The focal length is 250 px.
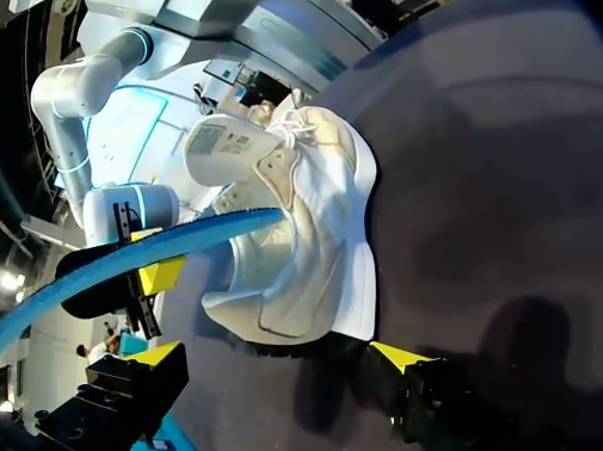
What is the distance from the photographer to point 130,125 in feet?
5.212

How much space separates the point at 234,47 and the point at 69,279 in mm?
772

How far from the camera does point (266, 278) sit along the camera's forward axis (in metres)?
0.214

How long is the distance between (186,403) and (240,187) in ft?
1.550

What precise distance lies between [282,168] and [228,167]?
6.6 cm

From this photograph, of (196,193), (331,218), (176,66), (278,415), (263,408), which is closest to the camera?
(331,218)

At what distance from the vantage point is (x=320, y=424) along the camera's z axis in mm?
171

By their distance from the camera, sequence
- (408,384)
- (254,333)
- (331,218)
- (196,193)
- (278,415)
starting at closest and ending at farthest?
1. (408,384)
2. (254,333)
3. (331,218)
4. (278,415)
5. (196,193)

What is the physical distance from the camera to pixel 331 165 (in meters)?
0.219

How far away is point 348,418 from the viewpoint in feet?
0.515

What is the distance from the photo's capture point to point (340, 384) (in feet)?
0.585

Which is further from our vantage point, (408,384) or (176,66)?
(176,66)

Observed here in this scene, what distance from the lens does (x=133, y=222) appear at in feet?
0.680

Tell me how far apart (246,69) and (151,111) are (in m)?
1.214

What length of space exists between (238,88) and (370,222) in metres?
2.744

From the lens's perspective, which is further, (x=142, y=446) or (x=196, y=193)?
(x=196, y=193)

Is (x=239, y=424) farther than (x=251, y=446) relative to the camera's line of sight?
Yes

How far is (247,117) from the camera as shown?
7.995ft

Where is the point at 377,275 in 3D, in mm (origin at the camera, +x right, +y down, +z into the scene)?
(64, 40, 200)

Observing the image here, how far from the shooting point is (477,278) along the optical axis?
134 mm

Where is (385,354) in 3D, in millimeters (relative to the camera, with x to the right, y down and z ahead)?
(38, 55, 95)

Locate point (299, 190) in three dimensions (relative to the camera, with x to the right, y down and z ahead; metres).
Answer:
(-0.001, -0.025, 0.178)

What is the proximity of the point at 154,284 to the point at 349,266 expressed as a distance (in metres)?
0.140
